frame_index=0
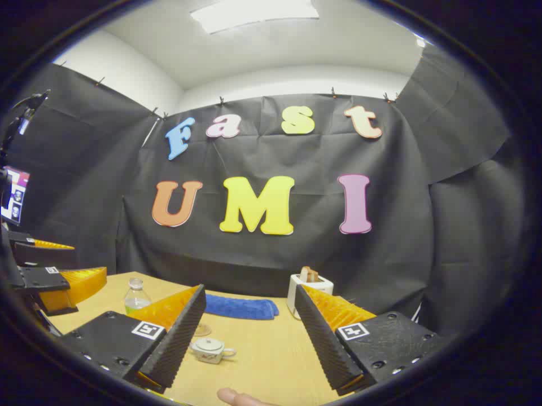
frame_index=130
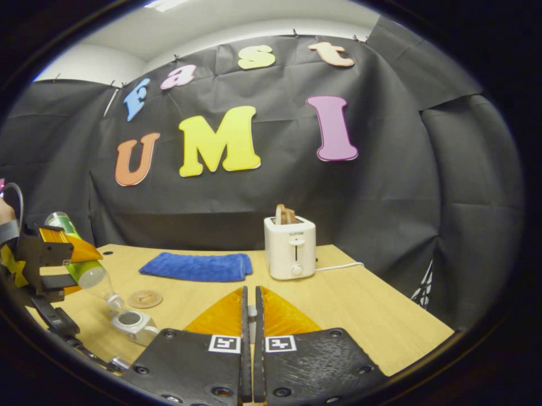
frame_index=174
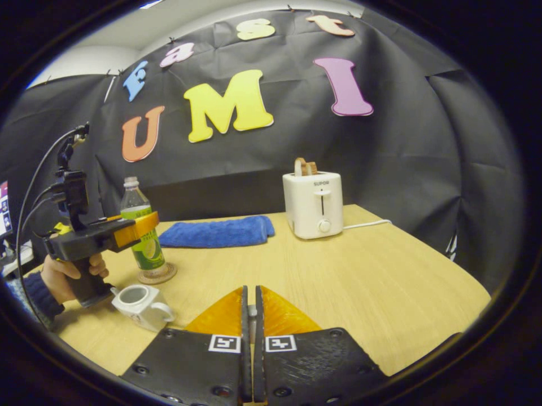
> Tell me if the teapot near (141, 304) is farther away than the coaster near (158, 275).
no
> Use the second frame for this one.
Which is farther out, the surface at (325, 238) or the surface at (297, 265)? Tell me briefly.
The surface at (325, 238), it's more distant.
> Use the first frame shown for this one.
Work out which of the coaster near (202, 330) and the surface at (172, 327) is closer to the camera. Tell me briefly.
Looks like the surface at (172, 327).
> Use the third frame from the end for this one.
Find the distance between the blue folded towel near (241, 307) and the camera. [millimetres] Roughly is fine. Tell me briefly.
Close to 571 mm.
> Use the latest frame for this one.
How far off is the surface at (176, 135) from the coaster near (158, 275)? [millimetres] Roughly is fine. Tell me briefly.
The distance is about 641 mm.
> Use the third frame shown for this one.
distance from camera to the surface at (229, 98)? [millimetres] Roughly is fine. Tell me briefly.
Depth: 587 mm.
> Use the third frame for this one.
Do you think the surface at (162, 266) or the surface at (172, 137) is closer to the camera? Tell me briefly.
Pretty sure it's the surface at (162, 266).
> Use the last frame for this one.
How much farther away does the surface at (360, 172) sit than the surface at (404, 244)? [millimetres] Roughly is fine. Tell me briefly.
The gap is 262 mm.
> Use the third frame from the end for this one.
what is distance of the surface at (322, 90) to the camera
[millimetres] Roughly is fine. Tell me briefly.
About 1609 mm from the camera.
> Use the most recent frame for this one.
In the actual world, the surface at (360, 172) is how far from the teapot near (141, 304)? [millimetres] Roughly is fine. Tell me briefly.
I get 668 mm.
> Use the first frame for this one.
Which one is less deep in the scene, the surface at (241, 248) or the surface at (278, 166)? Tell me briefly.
The surface at (241, 248) sits closer.
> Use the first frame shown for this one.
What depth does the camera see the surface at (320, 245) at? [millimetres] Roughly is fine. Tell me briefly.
752 mm.
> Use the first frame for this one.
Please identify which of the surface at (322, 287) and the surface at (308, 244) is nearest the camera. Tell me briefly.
Pretty sure it's the surface at (322, 287).
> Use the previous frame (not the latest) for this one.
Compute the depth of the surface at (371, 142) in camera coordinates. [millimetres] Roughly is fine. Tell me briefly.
Maybe 565 mm.
